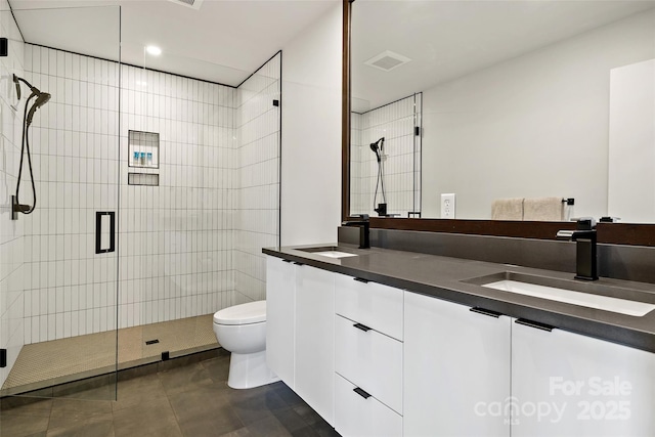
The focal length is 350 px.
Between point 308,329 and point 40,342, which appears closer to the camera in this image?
point 308,329

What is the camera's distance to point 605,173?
1.18 meters

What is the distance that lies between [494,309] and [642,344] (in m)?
0.27

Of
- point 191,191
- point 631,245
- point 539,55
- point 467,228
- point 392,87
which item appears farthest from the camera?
point 191,191

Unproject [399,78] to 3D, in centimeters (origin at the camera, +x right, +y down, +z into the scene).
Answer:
(40, -77, 195)

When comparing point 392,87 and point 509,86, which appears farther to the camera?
point 392,87

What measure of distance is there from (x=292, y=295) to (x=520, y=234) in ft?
3.47

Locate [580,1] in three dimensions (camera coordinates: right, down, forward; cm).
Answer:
(91, -78, 127)

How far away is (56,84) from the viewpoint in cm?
210

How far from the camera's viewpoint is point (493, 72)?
5.04 feet

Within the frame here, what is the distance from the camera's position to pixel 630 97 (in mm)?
1136

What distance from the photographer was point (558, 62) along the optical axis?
4.29 ft

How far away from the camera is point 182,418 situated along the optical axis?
6.31 feet

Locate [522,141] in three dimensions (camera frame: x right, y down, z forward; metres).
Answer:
(0.78, -0.31, 1.42)

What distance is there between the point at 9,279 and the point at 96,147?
909mm

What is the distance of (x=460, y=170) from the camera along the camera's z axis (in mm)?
1667

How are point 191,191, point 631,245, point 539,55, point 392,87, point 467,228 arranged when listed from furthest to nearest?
point 191,191
point 392,87
point 467,228
point 539,55
point 631,245

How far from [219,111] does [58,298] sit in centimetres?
179

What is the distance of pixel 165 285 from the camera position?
2.81 meters

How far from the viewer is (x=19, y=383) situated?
2.09m

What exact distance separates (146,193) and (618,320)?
9.36 ft

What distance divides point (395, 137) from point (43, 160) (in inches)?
79.9

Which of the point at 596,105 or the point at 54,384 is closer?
the point at 596,105
